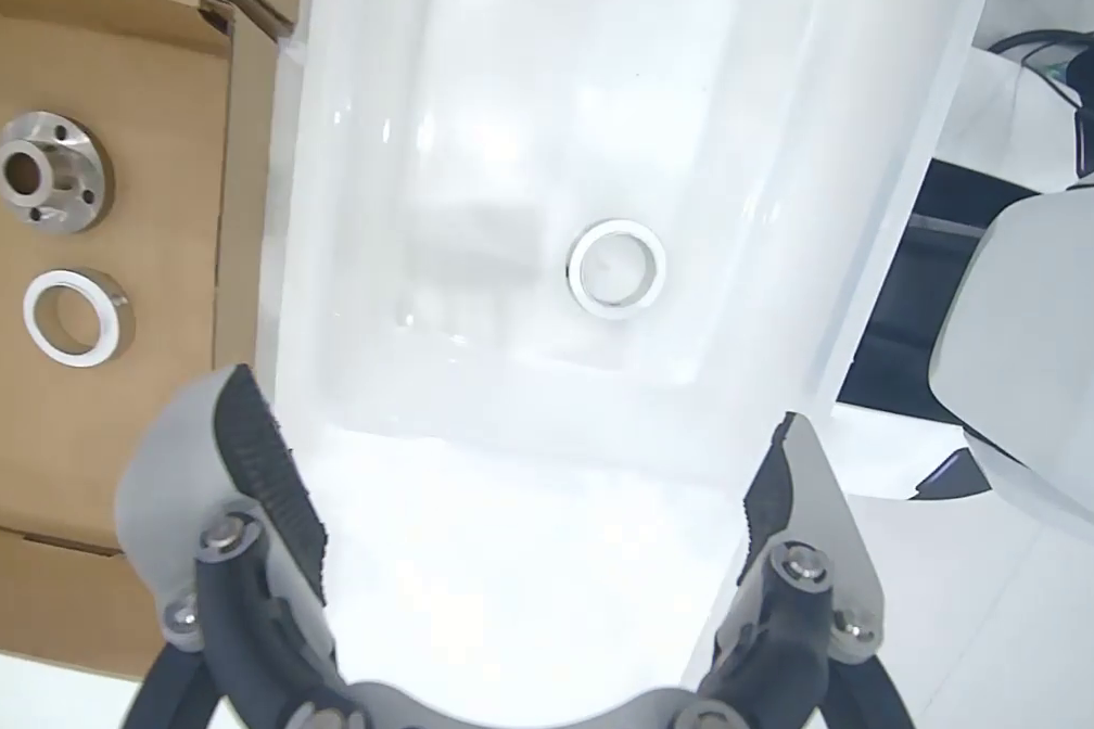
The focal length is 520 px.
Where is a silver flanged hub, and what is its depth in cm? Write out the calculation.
Pixel: (50, 173)
Edges: (17, 116), (82, 229)
Size in pixels = √((82 − 17)² + (229 − 116)²) = 130 px
True size ≈ 5.8 cm
Depth = focal length × true size / size in pixels = 520 × 5.8 / 130 = 23.2 cm
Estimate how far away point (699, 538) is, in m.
0.323
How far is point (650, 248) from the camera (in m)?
0.256
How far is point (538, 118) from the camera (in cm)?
24.2
